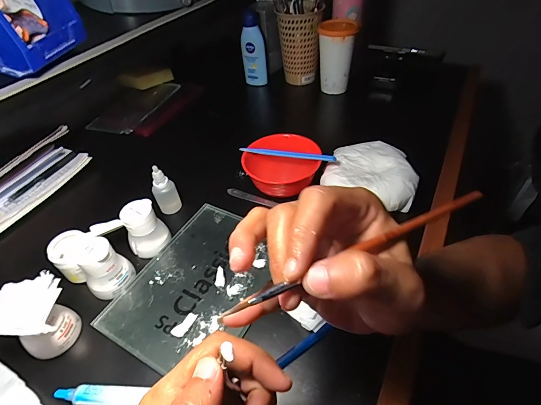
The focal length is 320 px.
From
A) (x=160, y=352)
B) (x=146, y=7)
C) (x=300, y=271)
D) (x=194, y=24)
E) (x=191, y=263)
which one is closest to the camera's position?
(x=300, y=271)

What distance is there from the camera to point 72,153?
21.74 inches

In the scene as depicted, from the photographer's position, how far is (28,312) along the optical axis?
0.944 ft

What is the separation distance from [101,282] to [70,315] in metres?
0.042

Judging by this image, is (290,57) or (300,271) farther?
(290,57)

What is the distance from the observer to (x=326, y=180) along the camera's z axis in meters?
0.439

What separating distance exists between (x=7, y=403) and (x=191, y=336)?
16.3 cm

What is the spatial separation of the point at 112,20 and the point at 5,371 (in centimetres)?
54.4

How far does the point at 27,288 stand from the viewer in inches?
11.95

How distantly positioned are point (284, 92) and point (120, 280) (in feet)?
1.777

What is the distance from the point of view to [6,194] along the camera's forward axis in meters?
0.488

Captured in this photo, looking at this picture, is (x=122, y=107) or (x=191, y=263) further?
(x=122, y=107)

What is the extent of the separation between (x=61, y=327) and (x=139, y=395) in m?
0.111

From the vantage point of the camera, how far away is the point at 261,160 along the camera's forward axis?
468mm

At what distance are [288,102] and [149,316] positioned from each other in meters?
0.558

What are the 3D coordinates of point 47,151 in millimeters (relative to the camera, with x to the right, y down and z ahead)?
(-374, -85, 537)

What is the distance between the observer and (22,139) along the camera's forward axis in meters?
0.562

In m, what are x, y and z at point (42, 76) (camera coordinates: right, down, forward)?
(-0.284, -0.158, 0.399)

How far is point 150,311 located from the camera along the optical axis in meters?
0.351

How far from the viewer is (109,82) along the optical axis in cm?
69.0

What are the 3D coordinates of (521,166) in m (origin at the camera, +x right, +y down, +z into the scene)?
(0.699, -0.101, 0.891)

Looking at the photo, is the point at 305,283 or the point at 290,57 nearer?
the point at 305,283

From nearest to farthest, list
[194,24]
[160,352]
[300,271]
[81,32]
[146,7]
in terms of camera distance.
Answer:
1. [300,271]
2. [160,352]
3. [81,32]
4. [146,7]
5. [194,24]
